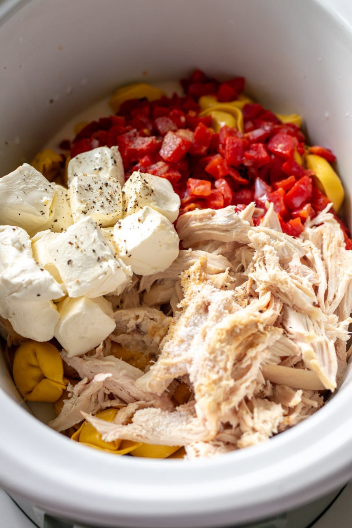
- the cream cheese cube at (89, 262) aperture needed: 0.036 m.
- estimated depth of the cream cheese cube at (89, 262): 0.314 m.
